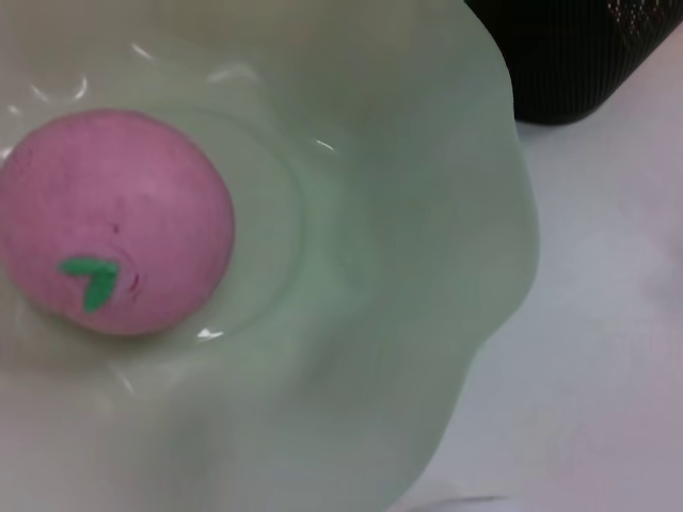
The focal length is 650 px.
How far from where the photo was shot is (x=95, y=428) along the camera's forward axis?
7.80 inches

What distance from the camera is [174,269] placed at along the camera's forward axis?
179 mm

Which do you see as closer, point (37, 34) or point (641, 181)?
point (37, 34)

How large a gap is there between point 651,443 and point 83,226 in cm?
20.3

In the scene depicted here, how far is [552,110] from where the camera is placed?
26.3cm

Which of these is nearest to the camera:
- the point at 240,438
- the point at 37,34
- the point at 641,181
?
the point at 240,438

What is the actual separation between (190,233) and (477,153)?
9.2cm

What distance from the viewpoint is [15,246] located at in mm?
174

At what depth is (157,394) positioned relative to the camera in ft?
0.685

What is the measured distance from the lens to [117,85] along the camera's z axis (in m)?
0.242

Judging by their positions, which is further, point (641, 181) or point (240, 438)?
point (641, 181)

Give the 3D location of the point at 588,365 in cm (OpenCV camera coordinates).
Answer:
(9.3, 3.9, 24.0)

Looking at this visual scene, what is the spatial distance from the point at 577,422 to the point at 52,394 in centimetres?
17.6

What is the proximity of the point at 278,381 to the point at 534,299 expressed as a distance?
10.1 cm

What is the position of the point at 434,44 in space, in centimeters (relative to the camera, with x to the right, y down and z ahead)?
(3.4, -7.2, 21.9)

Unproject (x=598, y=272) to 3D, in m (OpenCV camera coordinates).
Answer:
(0.102, 0.006, 0.253)

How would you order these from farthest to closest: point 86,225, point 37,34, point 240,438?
point 37,34 > point 240,438 > point 86,225

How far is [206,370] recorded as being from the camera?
0.214 m

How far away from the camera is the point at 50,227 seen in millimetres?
169

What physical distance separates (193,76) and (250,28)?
0.028 m

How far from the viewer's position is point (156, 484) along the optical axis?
0.605ft

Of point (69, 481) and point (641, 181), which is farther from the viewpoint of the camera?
point (641, 181)

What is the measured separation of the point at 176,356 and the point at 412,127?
0.111 metres
